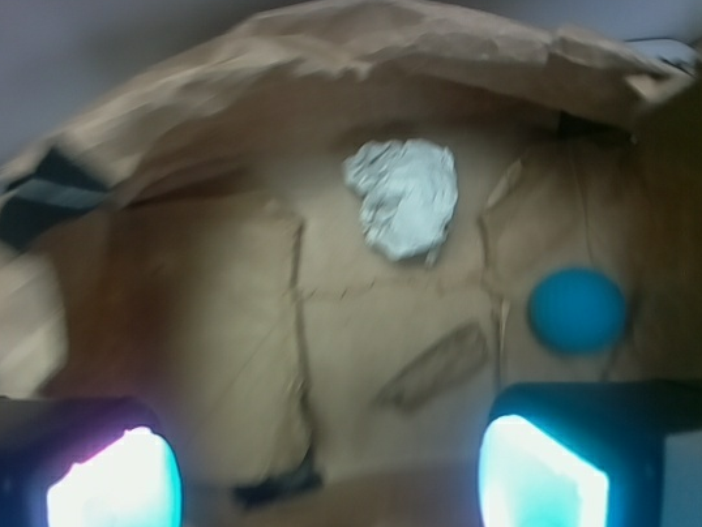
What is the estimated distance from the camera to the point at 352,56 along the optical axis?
14.0cm

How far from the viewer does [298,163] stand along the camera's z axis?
0.744 feet

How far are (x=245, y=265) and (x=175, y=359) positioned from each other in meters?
0.066

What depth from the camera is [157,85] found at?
0.122 meters

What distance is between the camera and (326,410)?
0.754 ft

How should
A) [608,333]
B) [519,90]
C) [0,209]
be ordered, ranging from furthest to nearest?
[608,333] → [519,90] → [0,209]

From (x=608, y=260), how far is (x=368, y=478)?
0.167 metres

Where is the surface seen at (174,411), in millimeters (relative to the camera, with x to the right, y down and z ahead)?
(-97, 82, 227)

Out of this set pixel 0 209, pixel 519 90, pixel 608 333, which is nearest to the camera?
pixel 0 209

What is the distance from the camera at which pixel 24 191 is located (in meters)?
0.116

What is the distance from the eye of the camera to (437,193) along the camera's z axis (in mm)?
192

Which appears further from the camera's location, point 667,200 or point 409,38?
point 667,200

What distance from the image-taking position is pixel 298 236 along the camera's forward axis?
23.1 cm

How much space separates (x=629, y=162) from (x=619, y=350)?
0.089m

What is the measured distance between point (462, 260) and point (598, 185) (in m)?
0.075

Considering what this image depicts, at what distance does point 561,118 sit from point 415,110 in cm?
7.3

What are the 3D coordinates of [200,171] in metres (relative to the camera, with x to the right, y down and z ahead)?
(-0.079, -0.049, 0.221)

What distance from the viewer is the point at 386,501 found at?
0.731 feet

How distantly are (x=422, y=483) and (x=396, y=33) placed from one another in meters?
0.211

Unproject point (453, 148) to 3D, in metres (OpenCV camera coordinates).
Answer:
(0.053, -0.060, 0.228)

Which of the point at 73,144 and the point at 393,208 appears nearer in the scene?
the point at 73,144

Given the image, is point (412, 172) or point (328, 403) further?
point (328, 403)

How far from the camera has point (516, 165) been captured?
8.19 inches
